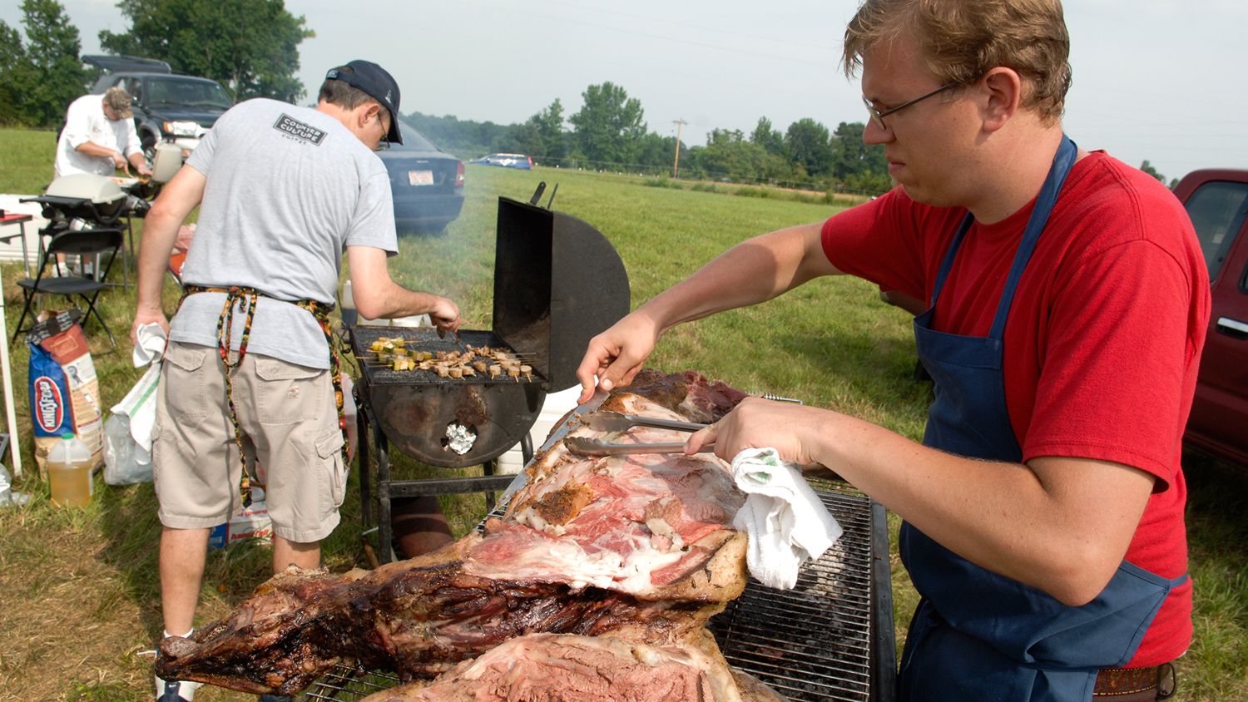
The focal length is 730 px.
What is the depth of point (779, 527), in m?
1.59
